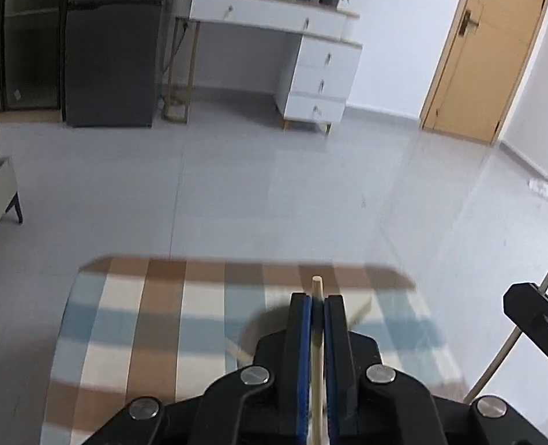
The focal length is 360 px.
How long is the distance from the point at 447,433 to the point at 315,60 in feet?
6.09

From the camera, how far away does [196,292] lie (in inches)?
20.56

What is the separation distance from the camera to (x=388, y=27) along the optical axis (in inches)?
79.87

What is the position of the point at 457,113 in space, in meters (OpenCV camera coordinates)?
(1.483, -0.903, 2.536)

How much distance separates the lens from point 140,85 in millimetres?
1554

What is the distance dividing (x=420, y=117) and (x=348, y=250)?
1.81m

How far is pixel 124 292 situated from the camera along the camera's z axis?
1.615 feet

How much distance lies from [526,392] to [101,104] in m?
2.13

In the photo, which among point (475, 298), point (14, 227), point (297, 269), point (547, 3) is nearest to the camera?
point (297, 269)

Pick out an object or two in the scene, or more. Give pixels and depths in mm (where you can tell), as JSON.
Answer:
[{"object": "single pale wooden chopstick", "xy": [318, 403]}, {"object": "checked tablecloth", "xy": [131, 345], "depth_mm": 426}, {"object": "white dressing table", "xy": [281, 17], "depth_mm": 1497}, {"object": "wooden door", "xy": [488, 22], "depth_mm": 2040}]

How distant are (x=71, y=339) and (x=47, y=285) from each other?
583mm

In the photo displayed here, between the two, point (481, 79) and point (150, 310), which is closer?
point (150, 310)

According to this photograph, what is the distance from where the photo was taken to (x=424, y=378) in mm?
449

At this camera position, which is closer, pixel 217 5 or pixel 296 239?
pixel 296 239

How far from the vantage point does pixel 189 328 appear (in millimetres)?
469

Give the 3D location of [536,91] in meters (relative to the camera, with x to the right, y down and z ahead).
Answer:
(2.214, -1.141, 2.282)

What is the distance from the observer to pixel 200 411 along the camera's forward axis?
2.62 inches

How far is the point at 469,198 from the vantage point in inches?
70.11
